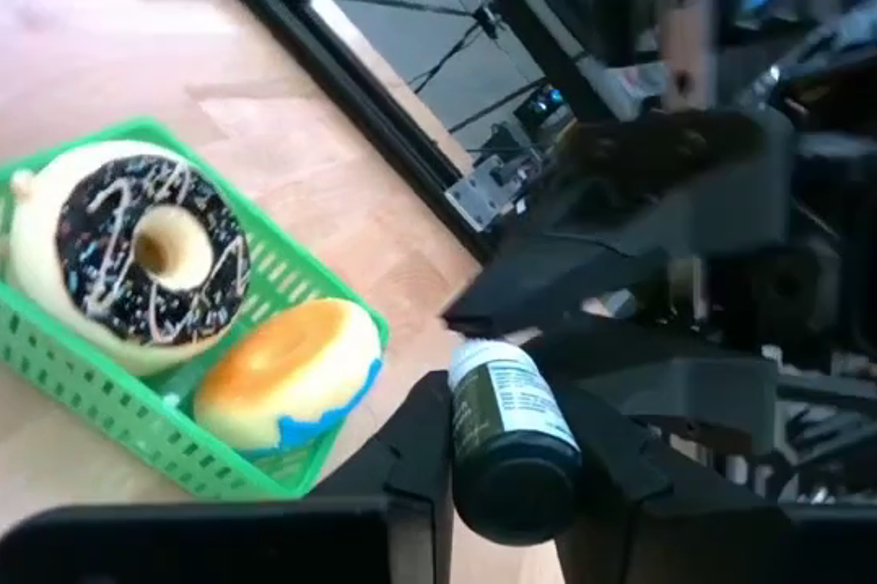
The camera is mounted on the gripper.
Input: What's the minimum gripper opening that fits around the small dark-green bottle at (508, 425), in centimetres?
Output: Approximately 1.8 centimetres.
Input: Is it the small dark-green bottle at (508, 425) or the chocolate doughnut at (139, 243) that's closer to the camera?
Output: The small dark-green bottle.
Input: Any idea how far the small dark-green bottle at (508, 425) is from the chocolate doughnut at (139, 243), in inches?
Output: Approximately 6.3 inches.
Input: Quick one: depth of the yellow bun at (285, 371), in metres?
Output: Approximately 0.200 metres.
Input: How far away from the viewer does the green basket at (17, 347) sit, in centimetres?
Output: Approximately 17.9 centimetres.
